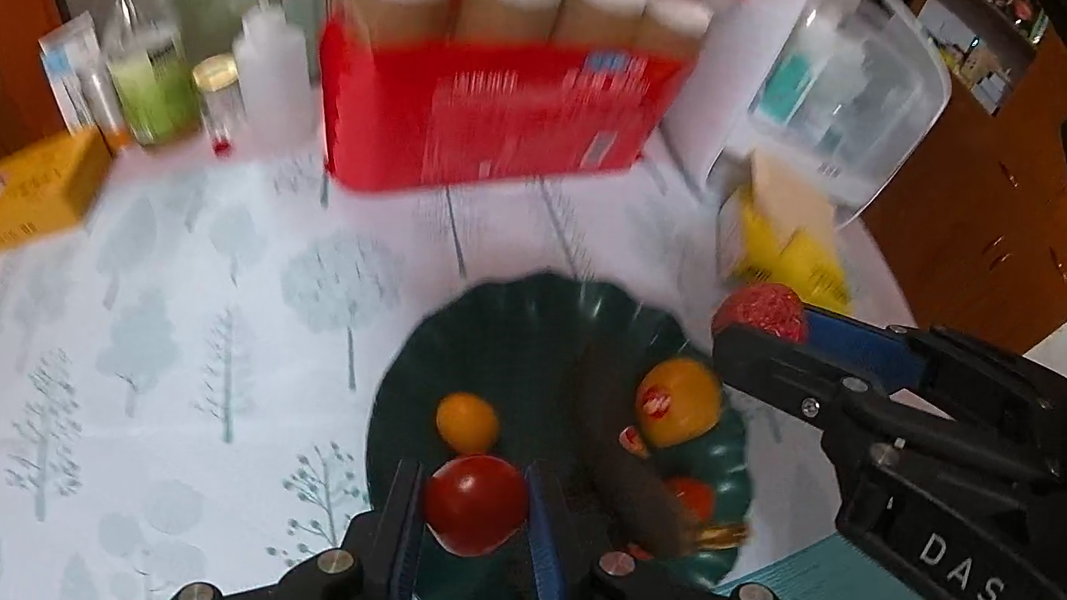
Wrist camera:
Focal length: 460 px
Rotate the picture so its left edge becomes the top. Is the yellow tissue pack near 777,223 now below or above the small red tomato near 476,499?
Below.
In a left-right mirrored copy of this photo, which side shows the yellow tissue pack, right or left?
Left.
Which statement about distance from the camera is false: the small red tomato near 476,499 is nearer or the yellow tissue pack is nearer?
The yellow tissue pack is nearer.
